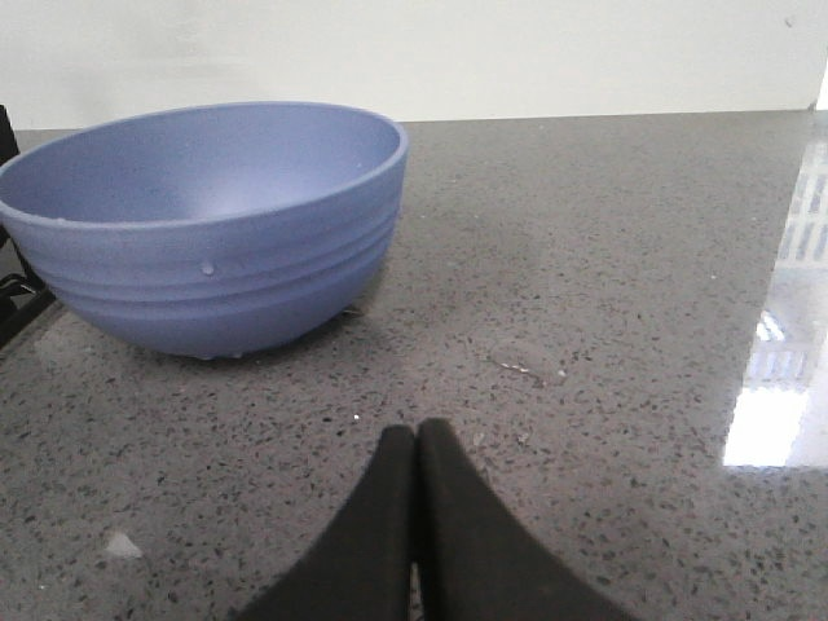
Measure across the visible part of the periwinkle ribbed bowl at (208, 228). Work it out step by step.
Physical span ≈ 12.3 cm
Edge pixels: (20, 251), (397, 213)
Span in pixels = √((397 - 20)² + (251 - 213)²) = 379 px
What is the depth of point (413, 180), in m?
0.420
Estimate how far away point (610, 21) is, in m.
0.509
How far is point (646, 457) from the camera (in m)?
0.196
